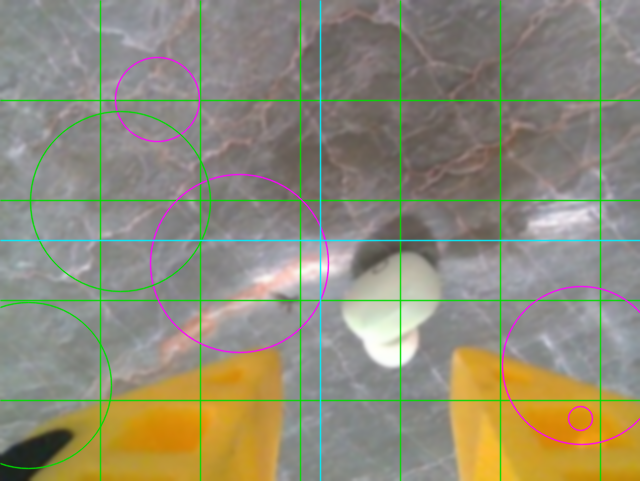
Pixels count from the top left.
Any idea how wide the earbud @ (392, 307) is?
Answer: around 17 mm
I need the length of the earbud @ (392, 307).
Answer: around 24 mm
